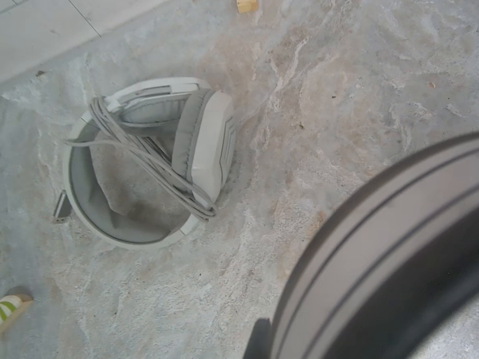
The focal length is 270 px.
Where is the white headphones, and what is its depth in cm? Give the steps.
Pixel: (161, 104)
Opposite edges: (63, 163), (230, 163)
Size in the image = 230 - 63 = 167 px
True size ≈ 18.6 cm
Distance from the camera = focal length × true size / size in the image = 270 × 18.6 / 167 = 30.1 cm
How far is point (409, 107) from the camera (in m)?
0.353
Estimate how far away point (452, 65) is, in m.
0.361
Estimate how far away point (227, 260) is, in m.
0.329
